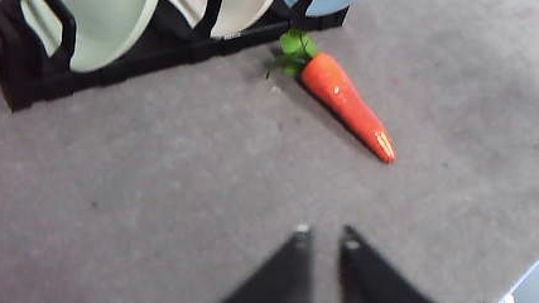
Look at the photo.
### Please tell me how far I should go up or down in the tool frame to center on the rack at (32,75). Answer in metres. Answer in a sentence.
The gripper should go 0.055 meters down.

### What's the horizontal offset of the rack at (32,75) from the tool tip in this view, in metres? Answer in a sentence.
It's 0.249 meters left.

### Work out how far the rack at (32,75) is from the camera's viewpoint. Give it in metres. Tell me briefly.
Around 0.487 meters.

